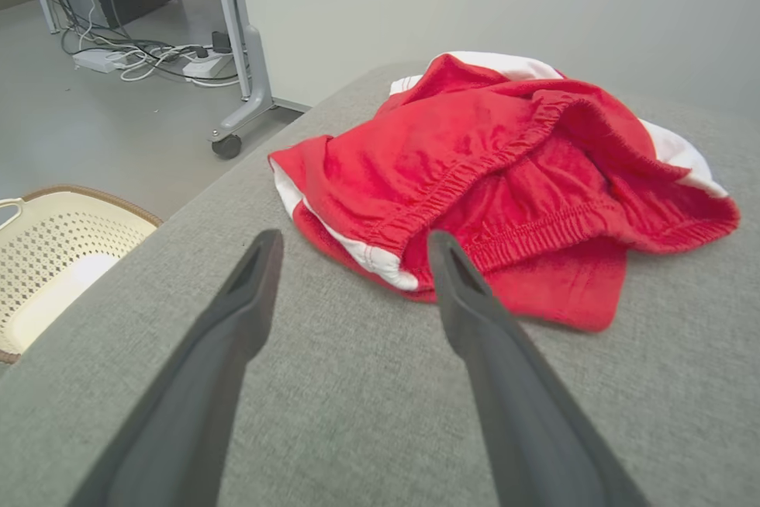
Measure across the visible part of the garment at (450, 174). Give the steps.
Actual size ≈ 23.3 cm
Opposite edges: (294, 146), (736, 227)
Size in the image = sqrt((736 - 294)^2 + (227 - 146)^2) = 449 px
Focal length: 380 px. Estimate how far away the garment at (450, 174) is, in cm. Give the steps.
Depth = focal length * actual size / size in the image = 380 * 23.3 / 449 = 19.7 cm
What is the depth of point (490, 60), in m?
0.287
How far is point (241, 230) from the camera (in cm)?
22.4
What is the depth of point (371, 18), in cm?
71.2
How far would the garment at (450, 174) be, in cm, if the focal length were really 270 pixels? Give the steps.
Depth = focal length * actual size / size in the image = 270 * 23.3 / 449 = 14.0 cm
